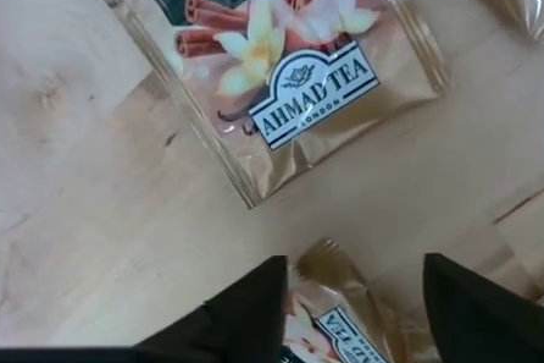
In my own camera frame, to point at the pale sachet at pixel x=338, y=336 I have to go down.
The pale sachet at pixel x=338, y=336 lies at roughly 5 in from the camera.
